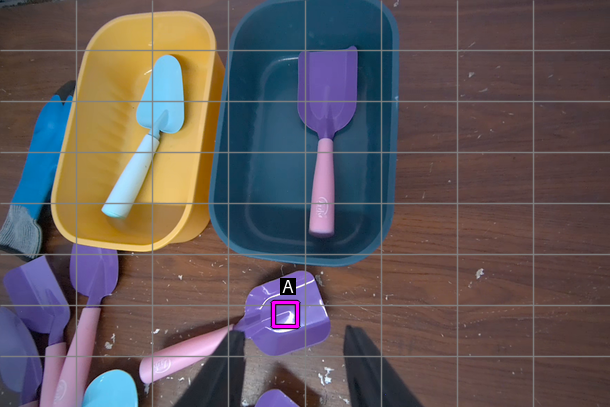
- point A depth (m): 0.240
